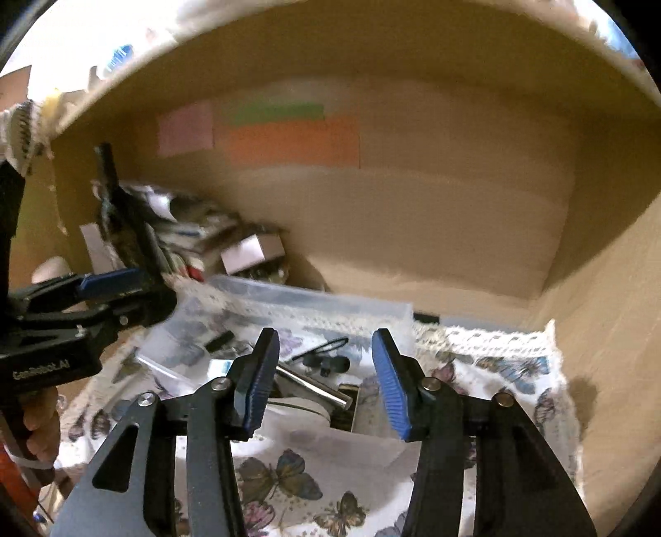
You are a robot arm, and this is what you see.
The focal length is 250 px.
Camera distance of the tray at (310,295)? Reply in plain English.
Roughly 11.7 inches.
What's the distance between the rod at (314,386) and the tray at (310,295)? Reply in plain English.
Roughly 4.2 inches.
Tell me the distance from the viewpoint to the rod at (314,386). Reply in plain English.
Somewhere near 9.5 inches.
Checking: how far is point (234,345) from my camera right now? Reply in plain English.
Estimated at 12.3 inches.
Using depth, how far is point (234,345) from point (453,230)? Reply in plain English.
Straight line: 13.1 inches.
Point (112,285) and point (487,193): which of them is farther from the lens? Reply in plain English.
It's point (487,193).
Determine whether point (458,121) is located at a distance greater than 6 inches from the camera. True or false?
true
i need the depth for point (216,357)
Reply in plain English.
Point (216,357) sits about 11.5 inches away.
